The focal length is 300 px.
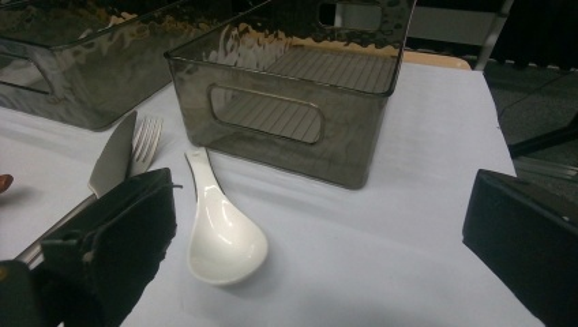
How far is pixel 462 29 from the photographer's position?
144.1 centimetres

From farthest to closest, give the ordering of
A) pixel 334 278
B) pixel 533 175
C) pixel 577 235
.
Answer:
pixel 533 175
pixel 334 278
pixel 577 235

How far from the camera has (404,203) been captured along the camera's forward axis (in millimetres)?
204

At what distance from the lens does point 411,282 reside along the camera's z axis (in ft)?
0.53

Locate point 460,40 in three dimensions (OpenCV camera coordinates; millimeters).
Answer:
(861, -617, 1476)

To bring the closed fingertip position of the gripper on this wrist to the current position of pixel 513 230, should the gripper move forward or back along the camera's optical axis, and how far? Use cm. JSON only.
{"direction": "back", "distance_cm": 4.2}

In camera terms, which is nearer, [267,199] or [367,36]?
[267,199]

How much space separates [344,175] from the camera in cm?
20.7

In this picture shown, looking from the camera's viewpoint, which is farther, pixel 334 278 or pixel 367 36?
pixel 367 36

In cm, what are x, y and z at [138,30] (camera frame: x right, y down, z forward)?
(-13.9, -12.3, 27.2)

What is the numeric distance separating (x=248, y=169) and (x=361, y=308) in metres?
0.12

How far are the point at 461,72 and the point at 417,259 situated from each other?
0.938 feet

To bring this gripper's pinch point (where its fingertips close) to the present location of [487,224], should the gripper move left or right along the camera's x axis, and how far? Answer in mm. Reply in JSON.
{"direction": "right", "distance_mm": 44}

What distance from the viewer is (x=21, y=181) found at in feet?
0.72

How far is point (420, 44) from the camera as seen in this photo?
1.56m

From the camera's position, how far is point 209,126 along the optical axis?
22.6cm

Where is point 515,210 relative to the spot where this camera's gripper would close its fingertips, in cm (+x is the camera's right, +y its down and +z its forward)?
(4.5, 0.5, -4.3)

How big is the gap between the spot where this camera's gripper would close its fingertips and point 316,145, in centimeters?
8.8

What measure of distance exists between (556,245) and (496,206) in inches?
0.62

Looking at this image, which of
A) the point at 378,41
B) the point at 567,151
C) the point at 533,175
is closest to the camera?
the point at 378,41

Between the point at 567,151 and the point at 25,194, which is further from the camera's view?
the point at 567,151

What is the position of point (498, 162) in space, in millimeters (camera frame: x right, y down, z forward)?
(169, 0, 238)

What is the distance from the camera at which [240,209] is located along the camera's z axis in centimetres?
20.0

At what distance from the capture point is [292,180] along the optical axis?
220 millimetres

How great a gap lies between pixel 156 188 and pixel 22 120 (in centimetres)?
30.4

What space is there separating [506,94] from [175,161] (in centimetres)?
181.2

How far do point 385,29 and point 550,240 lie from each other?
374mm
